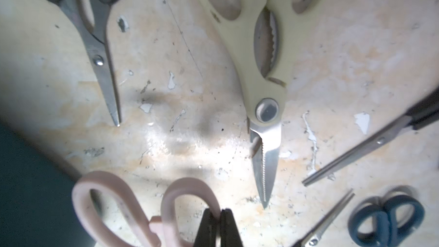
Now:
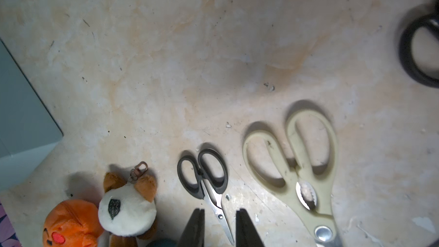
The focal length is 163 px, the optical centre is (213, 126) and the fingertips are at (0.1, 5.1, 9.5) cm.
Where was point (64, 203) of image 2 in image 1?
out of view
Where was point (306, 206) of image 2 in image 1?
[258, 61]
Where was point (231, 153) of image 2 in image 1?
out of view
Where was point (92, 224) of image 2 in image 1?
out of view
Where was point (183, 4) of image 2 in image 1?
out of view
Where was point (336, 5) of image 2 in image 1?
out of view
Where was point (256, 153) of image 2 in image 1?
out of view
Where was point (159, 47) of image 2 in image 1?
out of view
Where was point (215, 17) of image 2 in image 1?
out of view
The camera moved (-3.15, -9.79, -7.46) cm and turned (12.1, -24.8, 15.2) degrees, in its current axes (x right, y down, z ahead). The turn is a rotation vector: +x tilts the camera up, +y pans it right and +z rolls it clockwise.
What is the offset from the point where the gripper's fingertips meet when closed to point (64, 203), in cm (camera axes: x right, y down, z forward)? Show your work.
In image 1: out of view, so can't triangulate
Depth by eye ≈ 21.4 cm
Right of the camera ≈ -19.6 cm
Down from the camera ≈ 9.4 cm
Offset = (right, down, depth) − fingertips = (-19.6, 9.4, 21.4) − (0.1, 5.1, 9.5) = (-19.7, 4.3, 11.9) cm
Is that point where the fingertips would close? no
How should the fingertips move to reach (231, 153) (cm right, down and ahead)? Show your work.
In image 1: out of view, so can't triangulate
Depth by eye ≈ 17.5 cm
Right of the camera ≈ 1.9 cm
Down from the camera ≈ 2.7 cm
Offset = (right, down, depth) − fingertips = (1.9, 2.7, 17.5) − (0.1, 5.1, 9.5) = (1.8, -2.4, 8.0) cm
Is that point where the fingertips would close? no
